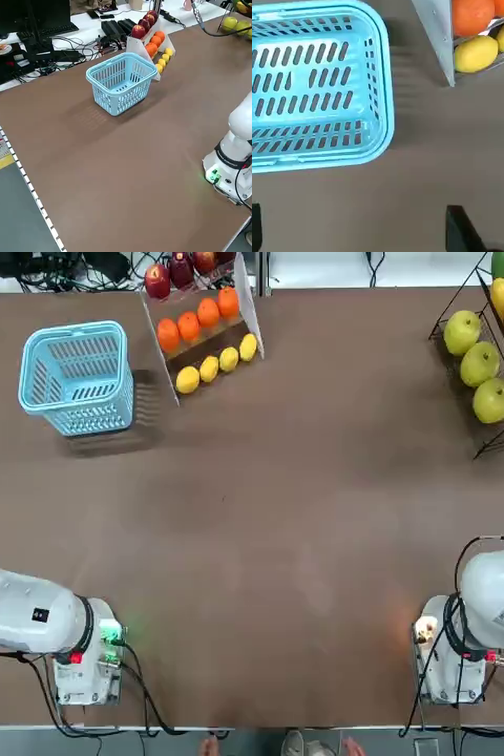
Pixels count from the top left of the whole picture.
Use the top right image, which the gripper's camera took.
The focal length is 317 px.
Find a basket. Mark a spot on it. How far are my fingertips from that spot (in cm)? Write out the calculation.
Where the fingertips would meet: at (355, 210), depth ≈ 15.6 cm
Basket: at (273, 10), depth ≈ 42.1 cm
Forward = object depth - fingertip depth = 42.1 - 15.6 = 26.5 cm
Right of the fingertips ≈ -12.4 cm
Down from the fingertips ≈ -18.2 cm
Total distance = sqrt(forward^2 + right^2 + down^2) = sqrt(26.5^2 + (-12.4)^2 + (-18.2)^2) = 34.5 cm
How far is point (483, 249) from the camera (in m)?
0.11
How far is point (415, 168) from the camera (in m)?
0.65
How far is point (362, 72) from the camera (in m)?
0.61
